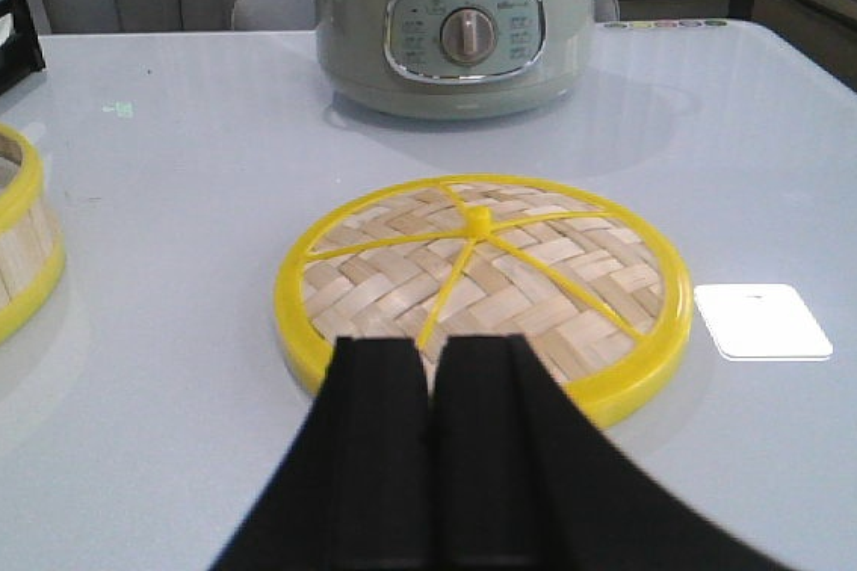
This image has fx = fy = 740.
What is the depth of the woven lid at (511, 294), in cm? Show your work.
True span ≈ 21.2 cm
Edge pixels: (282, 266), (690, 317)
Span in pixels = √((690 - 282)² + (317 - 266)²) = 411 px
Distance = focal length · true span / span in pixels = 740 · 21.2 / 411 = 38.2 cm
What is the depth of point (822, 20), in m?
1.387
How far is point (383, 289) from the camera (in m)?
0.369
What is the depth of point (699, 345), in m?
0.376
